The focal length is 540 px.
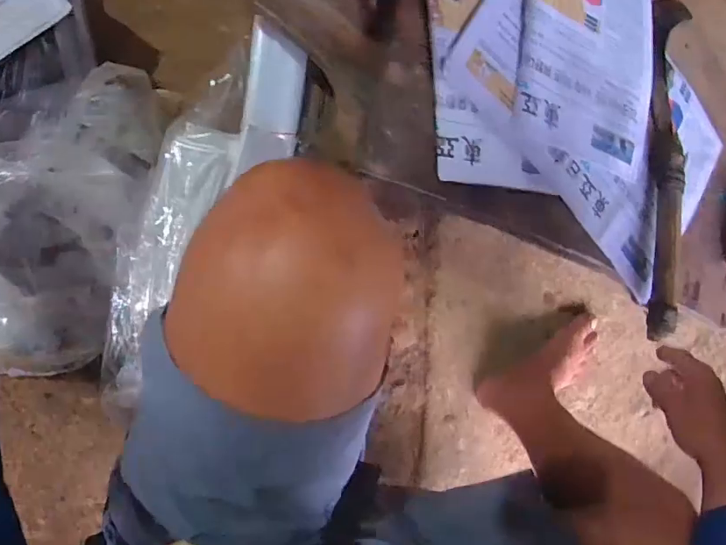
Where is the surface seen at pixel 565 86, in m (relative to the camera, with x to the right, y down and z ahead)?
(0.236, -0.195, 0.541)

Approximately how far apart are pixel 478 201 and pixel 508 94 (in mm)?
115

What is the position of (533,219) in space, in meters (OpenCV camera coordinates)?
(0.194, -0.057, 0.582)

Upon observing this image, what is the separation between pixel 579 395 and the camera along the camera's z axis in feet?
3.120

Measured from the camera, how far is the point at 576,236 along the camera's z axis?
60.1 centimetres

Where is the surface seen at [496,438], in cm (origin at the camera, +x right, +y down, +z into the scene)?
(24.7, 27.6, 89.3)

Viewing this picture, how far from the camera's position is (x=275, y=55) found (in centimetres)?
62.6

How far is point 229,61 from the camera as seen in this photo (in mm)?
617

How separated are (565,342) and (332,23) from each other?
0.612m

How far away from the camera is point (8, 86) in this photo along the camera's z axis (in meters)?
0.492

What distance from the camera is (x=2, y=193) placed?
0.441 meters

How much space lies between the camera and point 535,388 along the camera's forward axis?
861 mm

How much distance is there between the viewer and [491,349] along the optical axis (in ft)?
2.720

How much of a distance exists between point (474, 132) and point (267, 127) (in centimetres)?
26.4

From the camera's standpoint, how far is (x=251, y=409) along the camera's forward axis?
28.0cm
